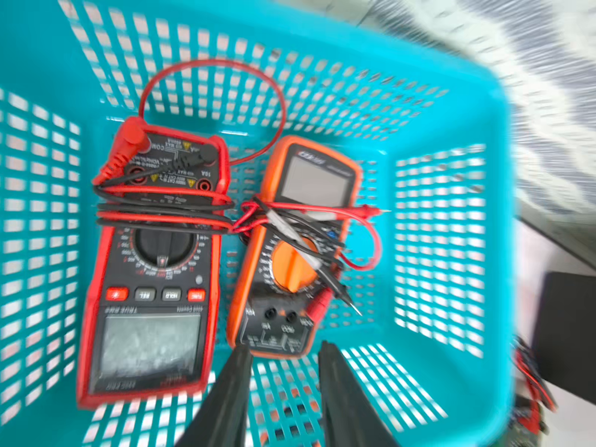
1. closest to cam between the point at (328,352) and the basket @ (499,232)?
the point at (328,352)
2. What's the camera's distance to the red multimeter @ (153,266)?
0.157m
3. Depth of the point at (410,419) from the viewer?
0.193m
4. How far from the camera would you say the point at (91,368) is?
0.148m
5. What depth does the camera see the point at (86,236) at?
0.185m
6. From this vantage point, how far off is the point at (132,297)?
0.154m
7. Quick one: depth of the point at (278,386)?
0.203m
